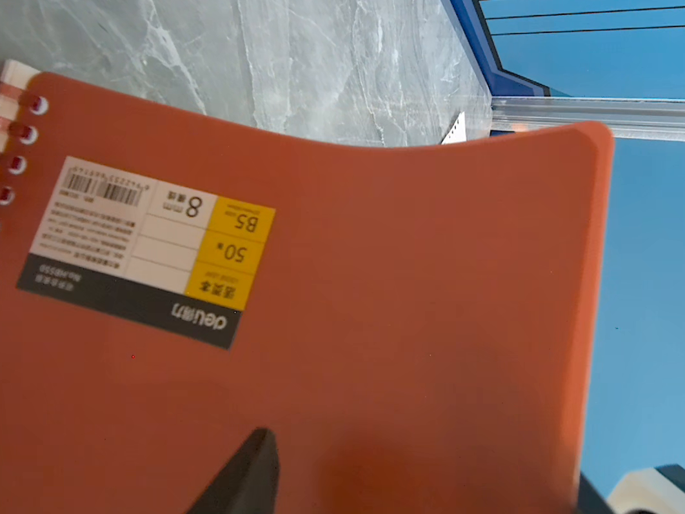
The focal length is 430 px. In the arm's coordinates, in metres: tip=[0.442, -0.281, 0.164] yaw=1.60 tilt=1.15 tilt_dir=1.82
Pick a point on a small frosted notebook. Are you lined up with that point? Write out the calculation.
Small frosted notebook: at (193, 278)
Where the gripper would land, going straight down: (30, 312)
Error right in the image ≈ 0.003 m
Error up in the image ≈ 0.026 m
Image right, in the arm's axes = (cos(yaw), sin(yaw)) = (cos(1.60), sin(1.60)) = (-0.029, 1.000)
Image up, in the arm's axes = (-sin(yaw), cos(yaw)) = (-1.000, -0.029)
Move = error right · image right + error up · image up = 0.003 · (-0.029, 1.000) + 0.026 · (-1.000, -0.029) = (-0.026, 0.002) m
Target = tip + move = (0.442, -0.281) + (-0.026, 0.002) = (0.416, -0.279) m
Length of the move = √((-0.026)² + 0.002²) = 0.026 m
Lined up (within 0.02 m)? 0.026 ≥ 0.02, so no
